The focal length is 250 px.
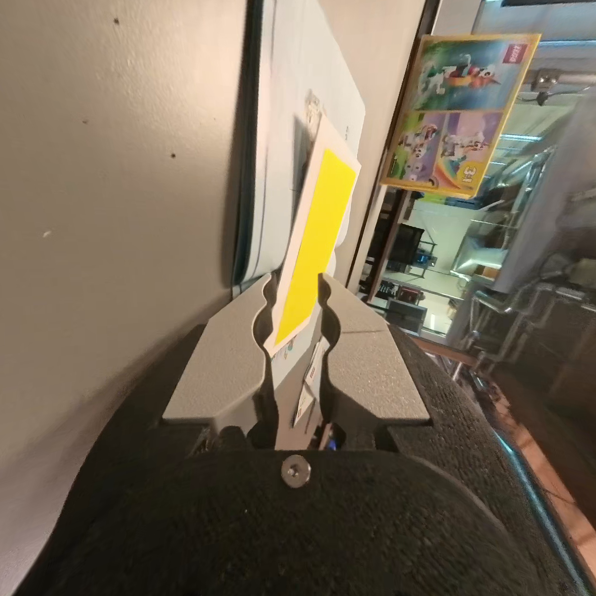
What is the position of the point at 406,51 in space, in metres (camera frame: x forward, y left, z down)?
(0.303, -0.131, -0.298)

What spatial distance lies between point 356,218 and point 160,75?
0.988 ft

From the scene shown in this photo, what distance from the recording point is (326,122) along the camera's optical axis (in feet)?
0.475

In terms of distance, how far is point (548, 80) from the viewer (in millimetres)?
475

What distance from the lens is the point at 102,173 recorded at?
5.9cm

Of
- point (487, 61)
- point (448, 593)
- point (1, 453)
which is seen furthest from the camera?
point (487, 61)

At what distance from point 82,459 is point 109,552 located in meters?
0.051

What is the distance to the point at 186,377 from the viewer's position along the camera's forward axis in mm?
75

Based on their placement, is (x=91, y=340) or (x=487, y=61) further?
(x=487, y=61)

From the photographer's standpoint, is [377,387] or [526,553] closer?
[526,553]

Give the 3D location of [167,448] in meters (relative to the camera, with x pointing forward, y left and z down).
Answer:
(0.058, 0.030, 0.035)

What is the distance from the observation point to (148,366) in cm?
8.9

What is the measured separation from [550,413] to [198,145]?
4.663 metres

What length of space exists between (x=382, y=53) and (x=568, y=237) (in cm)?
518.9

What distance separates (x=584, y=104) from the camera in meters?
3.487

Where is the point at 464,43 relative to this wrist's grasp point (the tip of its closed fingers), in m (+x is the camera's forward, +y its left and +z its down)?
(0.182, -0.224, -0.327)

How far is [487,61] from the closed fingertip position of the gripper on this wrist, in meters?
0.429

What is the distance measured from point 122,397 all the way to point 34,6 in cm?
9.3

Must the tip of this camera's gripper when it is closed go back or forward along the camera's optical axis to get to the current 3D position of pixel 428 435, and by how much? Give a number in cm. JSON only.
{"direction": "back", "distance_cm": 9.3}

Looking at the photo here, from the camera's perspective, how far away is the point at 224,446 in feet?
0.189

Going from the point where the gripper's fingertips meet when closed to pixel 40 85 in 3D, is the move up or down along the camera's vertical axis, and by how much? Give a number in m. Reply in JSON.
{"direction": "up", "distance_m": 0.026}

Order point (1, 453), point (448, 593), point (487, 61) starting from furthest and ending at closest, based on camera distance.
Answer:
point (487, 61)
point (1, 453)
point (448, 593)

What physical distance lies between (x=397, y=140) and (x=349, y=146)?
0.818 feet

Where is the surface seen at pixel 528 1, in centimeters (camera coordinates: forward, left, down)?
(133.5, -123.2, -158.1)

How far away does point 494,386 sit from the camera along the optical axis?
4227 millimetres

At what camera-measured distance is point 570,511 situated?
2504 millimetres

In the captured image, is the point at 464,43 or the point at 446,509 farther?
the point at 464,43
